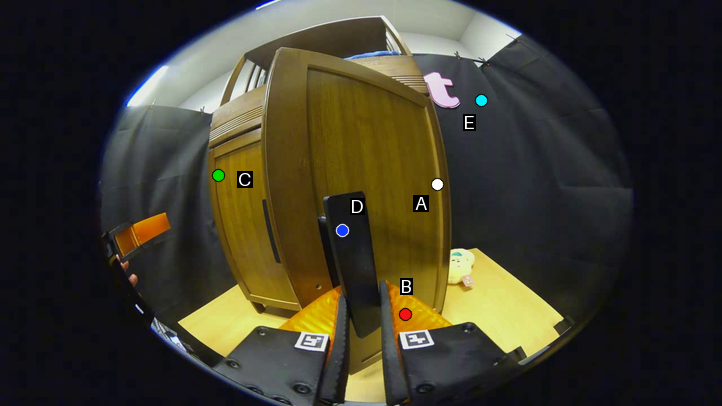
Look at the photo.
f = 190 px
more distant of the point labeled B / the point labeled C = The point labeled C.
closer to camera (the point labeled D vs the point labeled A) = The point labeled D.
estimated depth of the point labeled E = 28 inches.
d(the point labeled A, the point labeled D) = 9 inches.
